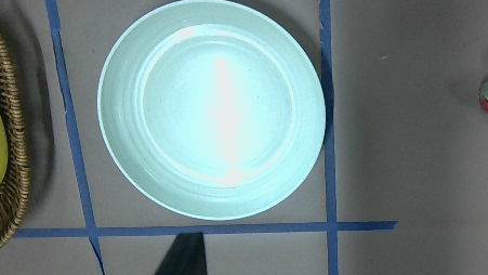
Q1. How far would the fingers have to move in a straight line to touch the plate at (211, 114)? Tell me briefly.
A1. The fingertips are 0.322m from the plate at (211, 114).

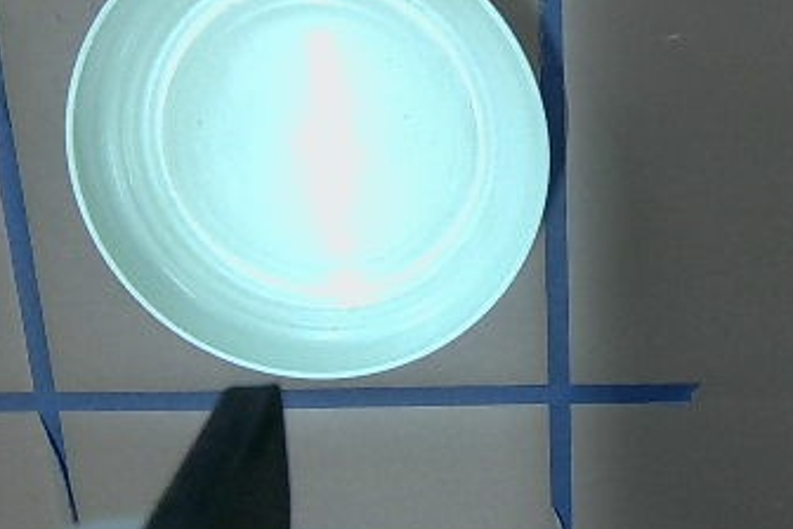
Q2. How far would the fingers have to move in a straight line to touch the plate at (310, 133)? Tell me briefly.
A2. The fingertips are 0.331m from the plate at (310, 133).

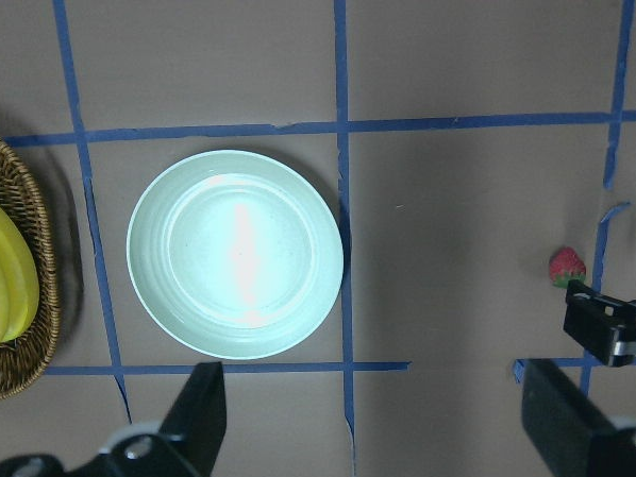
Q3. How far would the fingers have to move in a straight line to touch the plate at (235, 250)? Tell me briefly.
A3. The fingertips are 0.333m from the plate at (235, 250).

